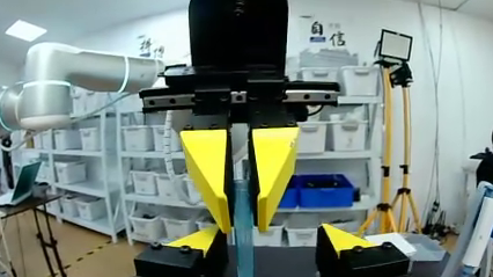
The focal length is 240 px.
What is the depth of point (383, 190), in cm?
166.8
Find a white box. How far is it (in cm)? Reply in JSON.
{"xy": [346, 133], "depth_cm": 178.7}
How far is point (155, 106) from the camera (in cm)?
15.5
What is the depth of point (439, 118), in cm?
218.8
